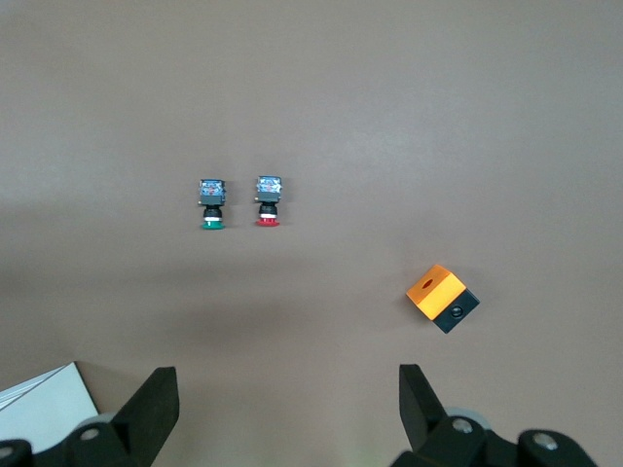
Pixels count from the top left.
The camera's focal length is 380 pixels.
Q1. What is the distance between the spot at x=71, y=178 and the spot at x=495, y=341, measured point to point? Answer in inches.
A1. 30.5

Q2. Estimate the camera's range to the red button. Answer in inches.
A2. 23.6

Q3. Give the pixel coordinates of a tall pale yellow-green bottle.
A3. Not in this picture.

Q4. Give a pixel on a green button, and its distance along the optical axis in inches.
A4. x=211, y=203, 23.7 inches

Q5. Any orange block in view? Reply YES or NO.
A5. YES.

